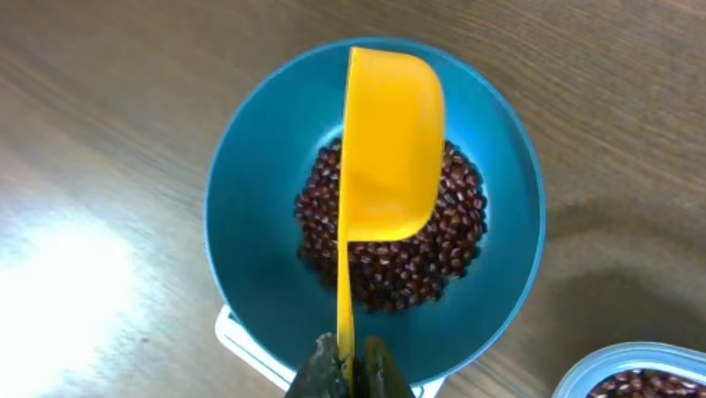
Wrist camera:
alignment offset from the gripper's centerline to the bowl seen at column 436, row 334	41 mm right, 99 mm down
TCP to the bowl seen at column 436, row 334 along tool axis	117 mm
